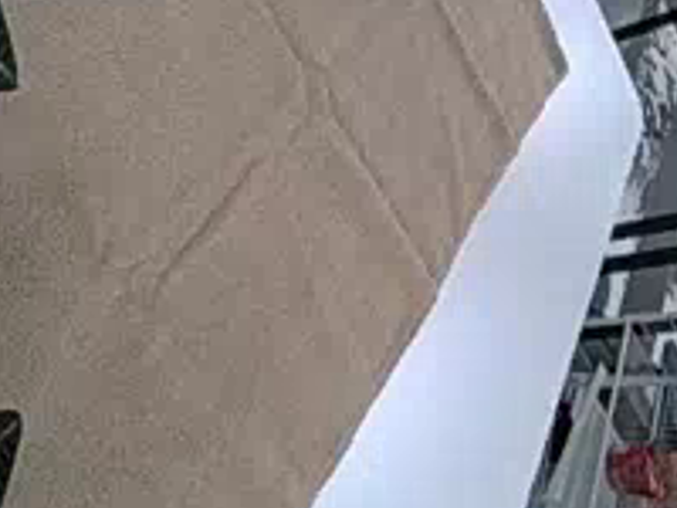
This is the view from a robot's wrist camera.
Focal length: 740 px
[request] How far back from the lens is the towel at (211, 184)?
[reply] Looks like 39.6 centimetres.
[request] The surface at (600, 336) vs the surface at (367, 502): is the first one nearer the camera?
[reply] no
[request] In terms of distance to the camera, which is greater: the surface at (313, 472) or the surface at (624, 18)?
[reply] Farther: the surface at (624, 18)
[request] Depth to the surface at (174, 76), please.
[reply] 38.8 centimetres.
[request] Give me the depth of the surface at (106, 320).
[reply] Approximately 33.4 centimetres.
